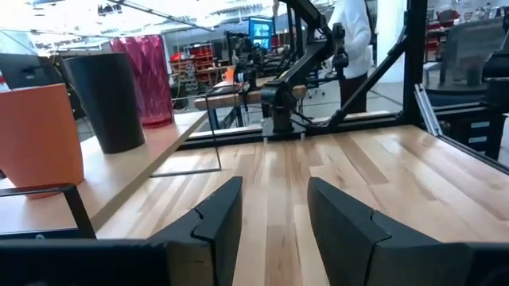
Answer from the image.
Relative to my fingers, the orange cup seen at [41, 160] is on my left.
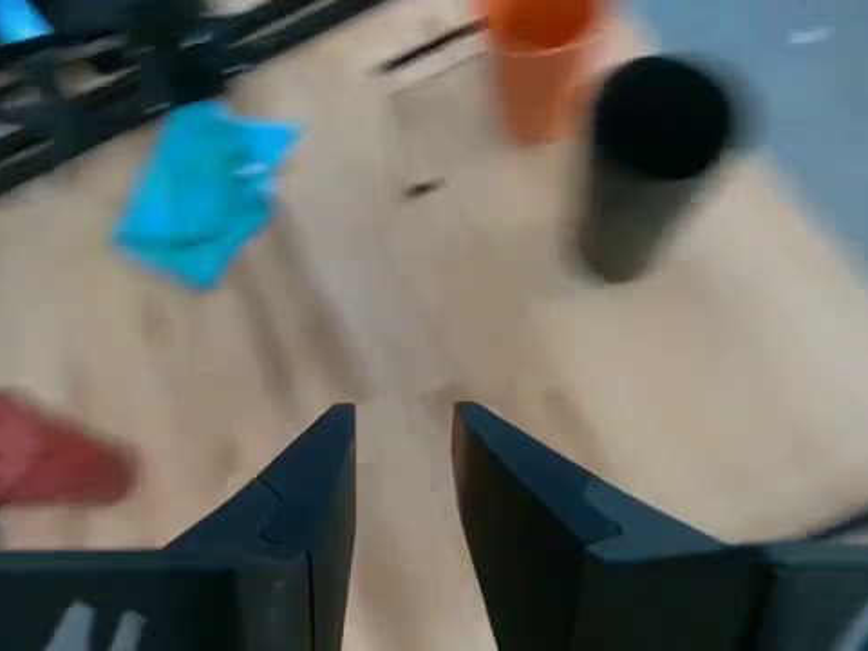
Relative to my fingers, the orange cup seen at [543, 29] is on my right.
